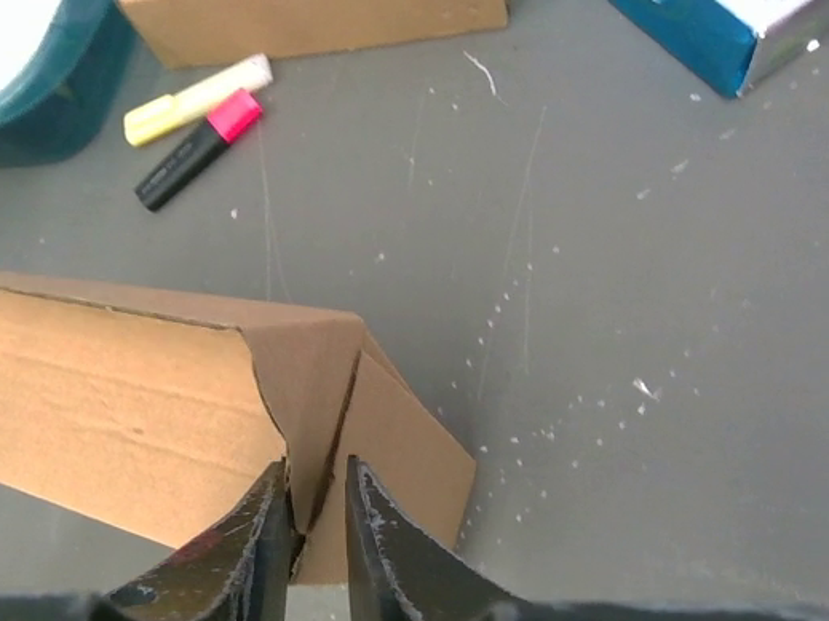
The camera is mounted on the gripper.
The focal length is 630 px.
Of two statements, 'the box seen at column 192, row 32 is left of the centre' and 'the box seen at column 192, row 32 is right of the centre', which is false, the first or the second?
the second
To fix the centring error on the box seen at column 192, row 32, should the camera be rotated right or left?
left
